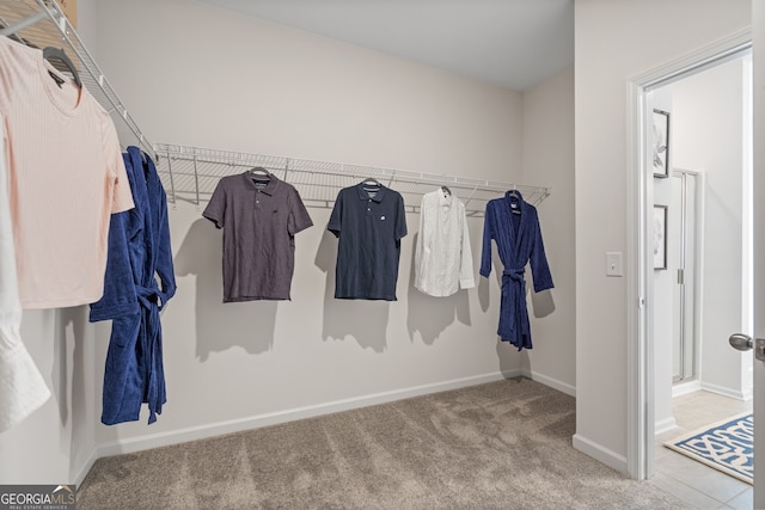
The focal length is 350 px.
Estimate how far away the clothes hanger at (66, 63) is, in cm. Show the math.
Opposite edges: (42, 50), (82, 84)
Real span ~ 15.1 cm
Span in the image = sqrt((82 - 42)**2 + (84 - 50)**2) = 52 px
Distance from the camera = focal length * real span / span in the image = 350 * 15.1 / 52 = 101.6 cm
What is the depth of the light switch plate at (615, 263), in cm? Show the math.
Opposite edges: (614, 251), (614, 276)
Real span ~ 13.5 cm
Span in the image = 276 - 251 = 25 px
Distance from the camera = focal length * real span / span in the image = 350 * 13.5 / 25 = 189.0 cm
